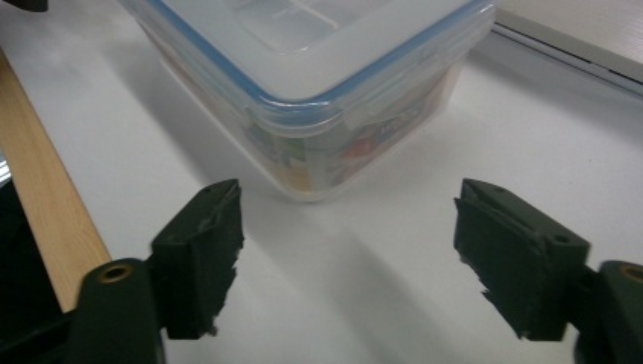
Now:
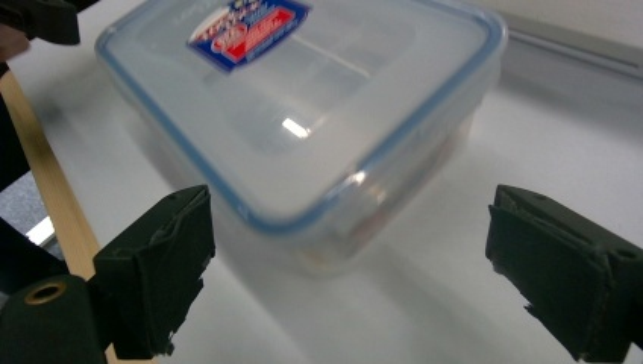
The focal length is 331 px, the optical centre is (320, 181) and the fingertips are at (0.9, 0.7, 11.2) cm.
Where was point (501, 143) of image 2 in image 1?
[478, 110]
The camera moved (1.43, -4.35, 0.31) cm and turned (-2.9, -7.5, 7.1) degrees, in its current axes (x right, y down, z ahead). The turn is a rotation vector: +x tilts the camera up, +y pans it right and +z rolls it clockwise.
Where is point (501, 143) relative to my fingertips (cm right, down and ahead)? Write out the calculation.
In image 1: (478, 110)
Lens distortion: small
Corrected for the turn = (478, 110) rotated by (2.9, 7.5, -7.1) degrees = (525, 63)
Shift in y = 63 - 143 = -80 px
Pixels from centre = 63 - 181 = -118 px
Depth = (focal length × move down - pixels from centre × move ahead) / shift = (331 × (-4.35) - (-118) × 0.31) / (-80) = (-1439.85 - (-36.58)) / (-80) = -1403.27 / (-80) = 17.5 cm
Right of the camera = (x - centre x) × depth / focal length = (501 - 320) × 17.5 / 331 = 9.6 cm
Down from the camera = (y - centre y) × depth / focal length = (143 - 181) × 17.5 / 331 = -2.0 cm
From the fingertips = (right, down, depth) - fingertips = (9.6, -2.0, 17.5) - (0.9, 0.7, 11.2) = (8.7, -2.7, 6.3) cm
If I closed now, would that point be between the fingertips? no
